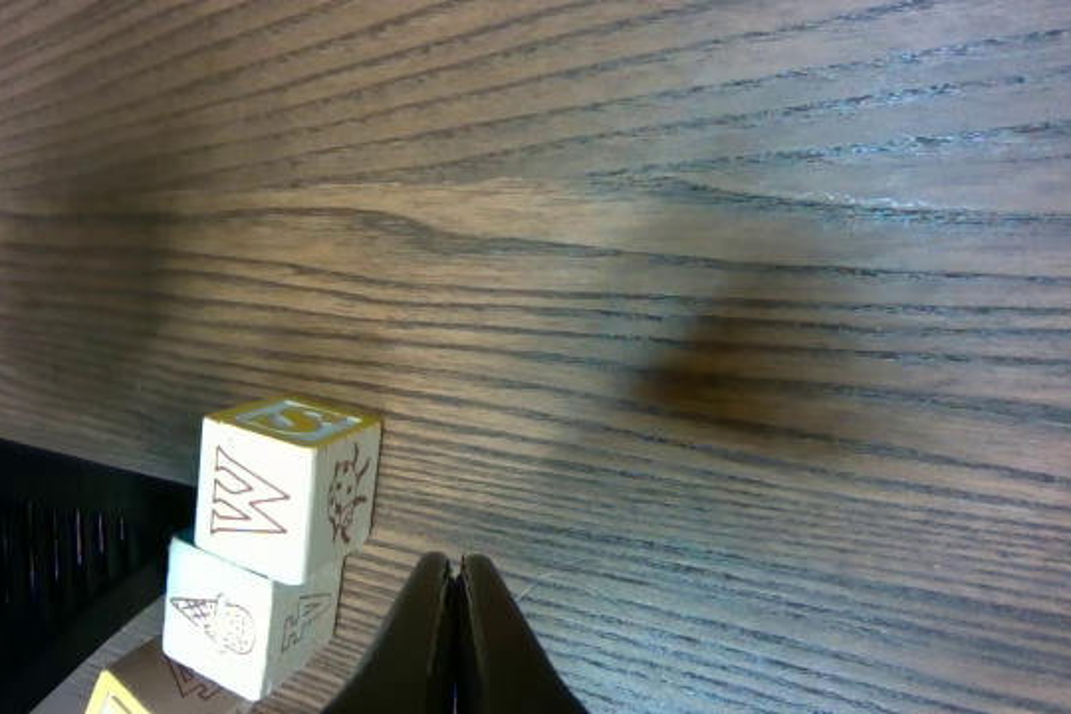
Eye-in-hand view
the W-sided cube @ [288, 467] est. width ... 0.038 m.
